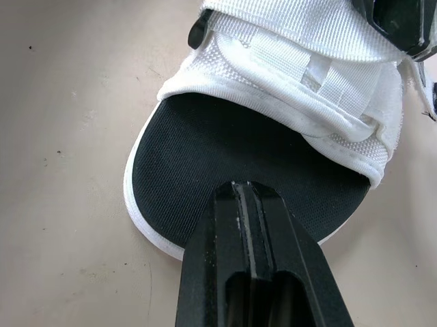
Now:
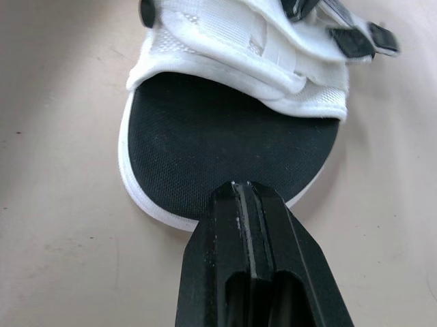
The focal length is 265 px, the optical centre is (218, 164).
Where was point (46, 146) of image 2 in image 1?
[84, 166]
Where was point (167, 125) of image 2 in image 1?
moved
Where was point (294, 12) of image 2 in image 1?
moved
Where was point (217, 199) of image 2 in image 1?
on the gripper
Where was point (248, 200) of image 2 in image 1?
on the gripper
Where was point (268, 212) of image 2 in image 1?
on the gripper
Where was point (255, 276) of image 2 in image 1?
on the gripper
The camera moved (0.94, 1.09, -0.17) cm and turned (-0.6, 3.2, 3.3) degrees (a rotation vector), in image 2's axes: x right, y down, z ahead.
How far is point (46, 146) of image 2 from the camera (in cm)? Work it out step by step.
In image 1: (84, 166)
Lens distortion: small
Corrected for the turn = (84, 166) rotated by (0.6, -3.2, -3.3) degrees = (65, 172)
Disparity in y = 172 - 146 = 26 px
Pixels from centre = 172 - 164 = 8 px
Depth = (focal length * move down - pixels from centre * move ahead) / disparity = (265 * 1.09 - 8 * (-0.17)) / 26 = (288.85 - (-1.36)) / 26 = 290.21 / 26 = 11.2 cm
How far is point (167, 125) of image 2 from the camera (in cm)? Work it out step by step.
In image 1: it moved, so can't triangulate
Depth by eye: about 10.0 cm
